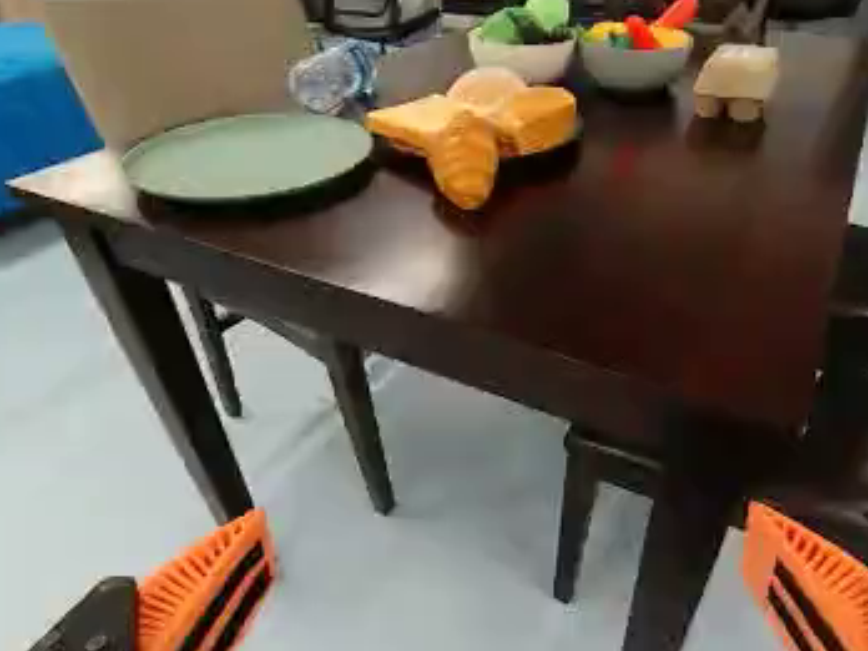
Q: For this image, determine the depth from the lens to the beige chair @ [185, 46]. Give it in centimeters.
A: 104.8 cm.
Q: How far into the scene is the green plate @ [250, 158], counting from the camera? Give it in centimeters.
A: 64.8 cm.
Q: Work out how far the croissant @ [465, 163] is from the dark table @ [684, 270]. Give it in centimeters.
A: 22.0 cm.
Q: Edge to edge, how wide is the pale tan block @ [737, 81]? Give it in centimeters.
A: 9.4 cm.
